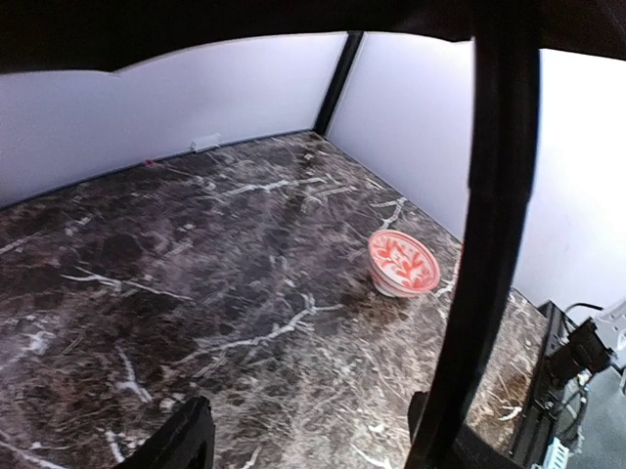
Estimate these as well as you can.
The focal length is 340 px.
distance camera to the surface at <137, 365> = 0.30 m
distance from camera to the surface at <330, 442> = 0.30 m
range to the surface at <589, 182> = 0.48 m
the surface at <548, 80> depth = 0.47 m
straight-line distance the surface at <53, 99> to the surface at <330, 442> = 0.56 m
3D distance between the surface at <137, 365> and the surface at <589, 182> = 0.78 m
